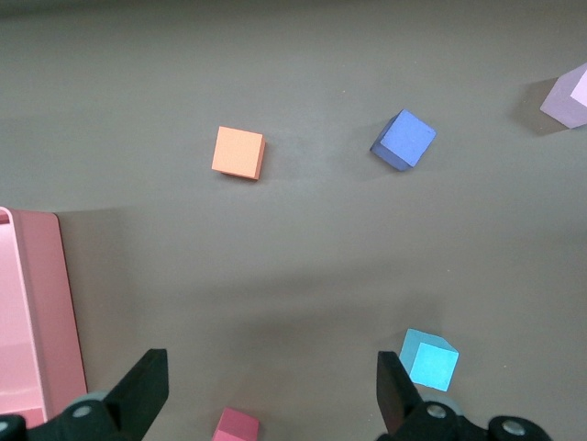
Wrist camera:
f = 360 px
Measured only along the gripper's pointing direction, how far away from the fingertips is the block at (406, 137) (centimeters)? Format: JSON

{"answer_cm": 33.7}

What's the lateral misalignment of the block at (406, 137) relative to the jaws (centimeters)? Format: JSON Count right as positive.

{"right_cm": 16.1}

Vertical offset of the block at (406, 137) w.r.t. gripper axis, tool frame. In centimeters, please. Format: JSON Count down as positive.

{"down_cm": -15.2}

